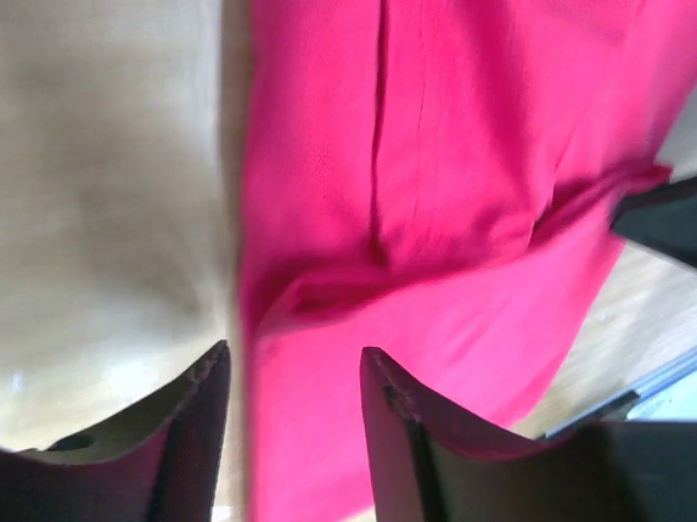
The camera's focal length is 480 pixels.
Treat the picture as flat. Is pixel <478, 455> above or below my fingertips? below
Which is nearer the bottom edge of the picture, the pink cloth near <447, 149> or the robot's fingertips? the robot's fingertips
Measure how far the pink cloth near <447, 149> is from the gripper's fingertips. 8.6cm
